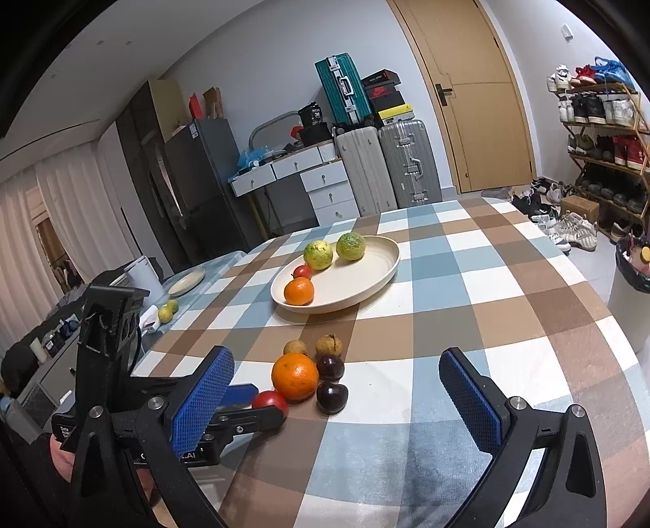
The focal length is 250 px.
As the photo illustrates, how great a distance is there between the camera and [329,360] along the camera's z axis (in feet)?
0.801

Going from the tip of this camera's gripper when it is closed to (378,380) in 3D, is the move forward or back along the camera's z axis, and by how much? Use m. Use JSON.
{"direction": "forward", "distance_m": 0.101}

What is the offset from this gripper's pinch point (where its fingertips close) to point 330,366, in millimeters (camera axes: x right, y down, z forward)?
(-7, 50, 112)

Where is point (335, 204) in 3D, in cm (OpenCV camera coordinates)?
(-1.3, -71.4, 227.0)

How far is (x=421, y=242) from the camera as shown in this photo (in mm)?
461

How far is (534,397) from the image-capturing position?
0.145 meters

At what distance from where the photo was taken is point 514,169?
7.798 ft

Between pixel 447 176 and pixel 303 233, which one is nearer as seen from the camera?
pixel 303 233

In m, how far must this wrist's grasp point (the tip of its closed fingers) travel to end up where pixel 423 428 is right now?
0.118

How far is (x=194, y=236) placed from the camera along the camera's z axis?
2.856 meters

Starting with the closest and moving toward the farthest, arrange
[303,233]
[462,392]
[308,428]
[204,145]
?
[462,392], [308,428], [303,233], [204,145]

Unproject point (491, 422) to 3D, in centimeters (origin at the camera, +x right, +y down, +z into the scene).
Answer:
(5.2, 4.8, 6.2)

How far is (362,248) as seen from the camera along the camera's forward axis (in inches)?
18.07

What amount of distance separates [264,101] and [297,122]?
55.0 centimetres

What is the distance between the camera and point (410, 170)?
6.287ft

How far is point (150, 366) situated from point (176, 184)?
2990 millimetres

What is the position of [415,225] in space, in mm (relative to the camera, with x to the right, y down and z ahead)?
(181, -128, 546)

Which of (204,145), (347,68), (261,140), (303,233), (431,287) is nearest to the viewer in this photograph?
(431,287)

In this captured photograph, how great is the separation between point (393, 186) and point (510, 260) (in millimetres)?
1924

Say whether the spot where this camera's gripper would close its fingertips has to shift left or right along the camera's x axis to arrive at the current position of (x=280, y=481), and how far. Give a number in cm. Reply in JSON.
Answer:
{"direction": "left", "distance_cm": 4.9}

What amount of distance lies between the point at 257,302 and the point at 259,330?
9.4 centimetres

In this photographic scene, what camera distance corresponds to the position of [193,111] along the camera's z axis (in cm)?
220.9

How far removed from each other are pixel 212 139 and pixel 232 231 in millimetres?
1130

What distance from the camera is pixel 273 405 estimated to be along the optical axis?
7.69 inches

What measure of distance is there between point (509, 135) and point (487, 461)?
11.452 ft

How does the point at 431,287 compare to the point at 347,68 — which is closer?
the point at 431,287
